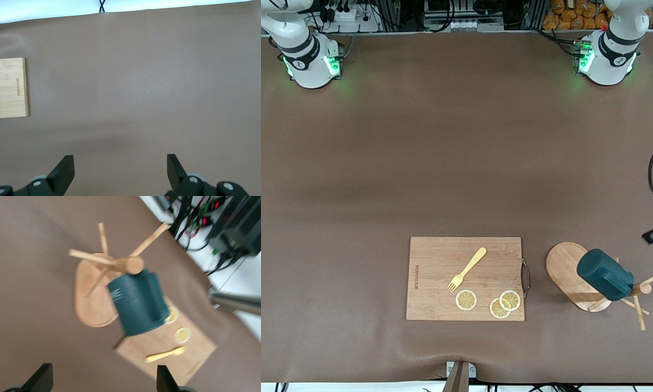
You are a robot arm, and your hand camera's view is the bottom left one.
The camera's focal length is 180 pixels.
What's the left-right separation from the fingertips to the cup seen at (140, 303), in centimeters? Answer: 4.7 cm right.
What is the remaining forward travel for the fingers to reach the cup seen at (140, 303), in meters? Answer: 0.112 m.
